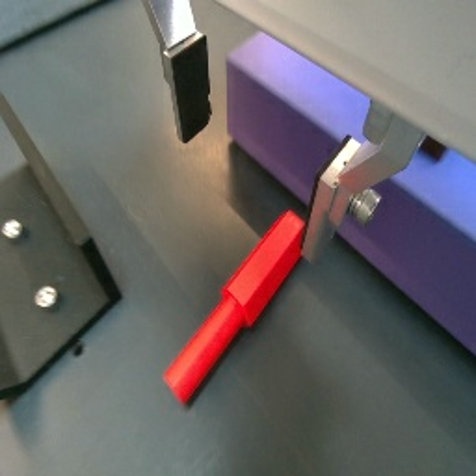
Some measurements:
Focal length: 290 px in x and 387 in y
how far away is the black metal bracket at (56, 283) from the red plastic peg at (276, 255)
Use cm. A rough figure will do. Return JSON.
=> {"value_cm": 13}
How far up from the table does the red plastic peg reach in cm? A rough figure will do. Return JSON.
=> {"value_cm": 2}
